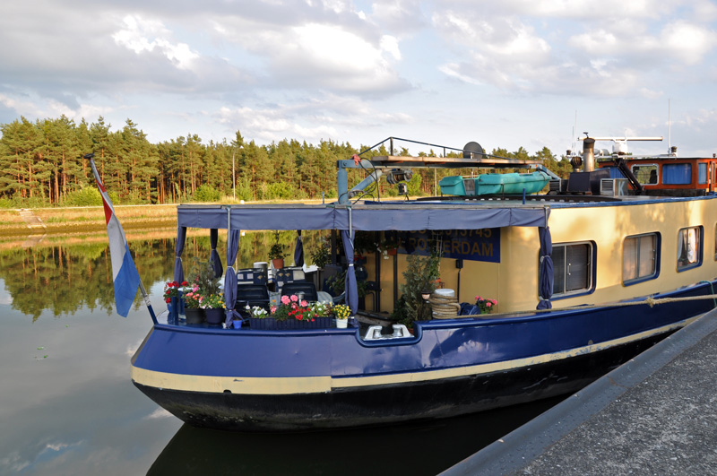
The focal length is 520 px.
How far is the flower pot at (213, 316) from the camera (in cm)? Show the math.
Endpoints: (205, 315), (224, 315)
True size ≈ 26.0 cm
Size in the image = 224 - 205 = 19 px
Depth = focal length * true size / size in the image = 520 * 26.0 / 19 = 711.6 cm
